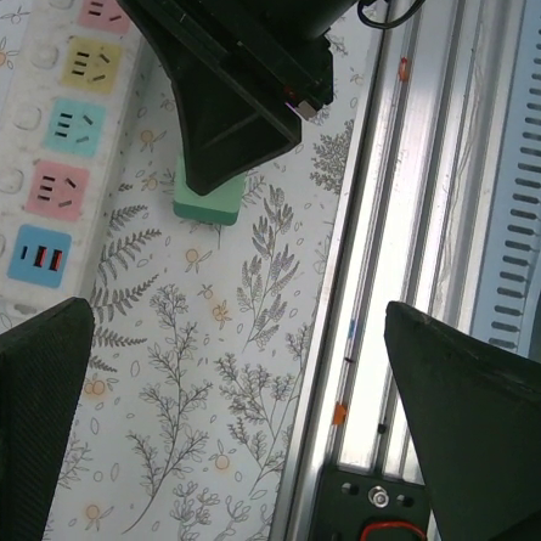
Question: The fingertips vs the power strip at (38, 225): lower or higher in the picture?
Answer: lower

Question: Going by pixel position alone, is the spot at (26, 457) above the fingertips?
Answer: no

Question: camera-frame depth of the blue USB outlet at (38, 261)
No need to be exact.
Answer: about 0.29 m

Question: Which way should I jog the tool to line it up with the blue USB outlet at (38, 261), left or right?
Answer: left

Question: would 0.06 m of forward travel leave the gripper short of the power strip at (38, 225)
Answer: yes

